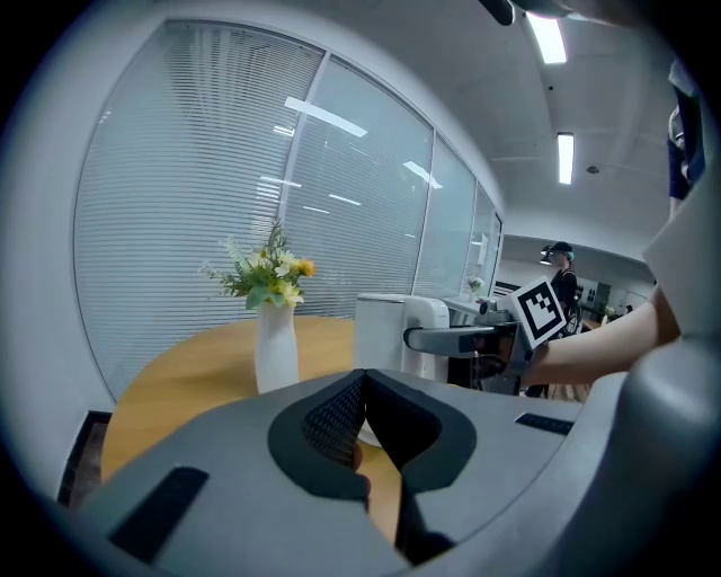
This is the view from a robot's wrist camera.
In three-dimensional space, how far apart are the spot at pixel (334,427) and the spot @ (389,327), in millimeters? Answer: 168 mm
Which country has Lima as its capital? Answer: Peru
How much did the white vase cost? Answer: The photo doesn't show what the vase cost, so I can't tell.
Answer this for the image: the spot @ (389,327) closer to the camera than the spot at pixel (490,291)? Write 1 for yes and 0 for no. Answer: 1
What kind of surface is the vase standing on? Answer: It is standing on a light wood-coloured table with a rounded edge.
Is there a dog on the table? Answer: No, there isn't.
